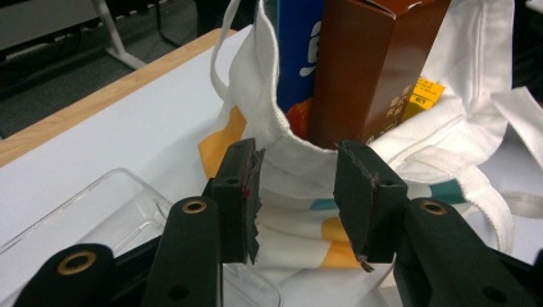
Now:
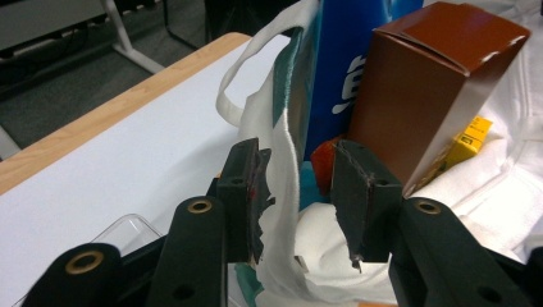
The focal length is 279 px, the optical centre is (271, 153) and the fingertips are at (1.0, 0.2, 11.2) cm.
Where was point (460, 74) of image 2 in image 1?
[390, 19]
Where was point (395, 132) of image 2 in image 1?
[352, 86]
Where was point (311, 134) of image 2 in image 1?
[283, 95]
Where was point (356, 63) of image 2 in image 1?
[318, 27]
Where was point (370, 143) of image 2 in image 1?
[334, 102]
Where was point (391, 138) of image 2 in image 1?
[349, 93]
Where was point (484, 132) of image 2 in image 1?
[437, 94]
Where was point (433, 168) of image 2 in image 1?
[389, 122]
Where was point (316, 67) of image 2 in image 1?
[280, 27]
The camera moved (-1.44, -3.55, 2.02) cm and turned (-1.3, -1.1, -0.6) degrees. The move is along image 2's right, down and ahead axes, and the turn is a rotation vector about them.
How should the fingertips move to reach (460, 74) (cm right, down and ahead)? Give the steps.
In image 1: (390, 19)
Lens distortion: small
Corrected for the turn = (390, 19) rotated by (1.3, 1.1, 0.6) degrees = (399, 11)
Disparity in y = 11 − 74 = -63 px
Pixels from centre = 11 − 153 = -142 px
Depth = (focal length × move down − pixels from centre × move ahead) / disparity = (279 × (-3.55) − (-142) × 2.02) / (-63) = (-990.45 − (-286.84)) / (-63) = -703.61 / (-63) = 11.2 cm
Right of the camera = (x − centre x) × depth / focal length = (460 − 271) × 11.2 / 279 = 7.6 cm
Down from the camera = (y − centre y) × depth / focal length = (74 − 153) × 11.2 / 279 = -3.2 cm
From the fingertips = (right, down, depth) − fingertips = (7.6, -3.2, 11.2) − (1.0, 0.2, 11.2) = (6.6, -3.4, 0.0) cm
Would closing now pinch that exact spot? no
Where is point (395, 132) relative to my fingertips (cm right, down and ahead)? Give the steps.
In image 1: (352, 86)
Lens distortion: small
Corrected for the turn = (352, 86) rotated by (1.3, 1.1, 0.6) degrees = (359, 80)
Disparity in y = 80 − 132 = -52 px
Pixels from centre = 80 − 153 = -73 px
Depth = (focal length × move down − pixels from centre × move ahead) / disparity = (279 × (-3.55) − (-73) × 2.02) / (-52) = (-990.45 − (-147.46)) / (-52) = -842.99 / (-52) = 16.2 cm
Right of the camera = (x − centre x) × depth / focal length = (395 − 271) × 16.2 / 279 = 7.2 cm
Down from the camera = (y − centre y) × depth / focal length = (132 − 153) × 16.2 / 279 = -1.2 cm
From the fingertips = (right, down, depth) − fingertips = (7.2, -1.2, 16.2) − (1.0, 0.2, 11.2) = (6.2, -1.4, 5.0) cm
Would closing now pinch that exact spot? no
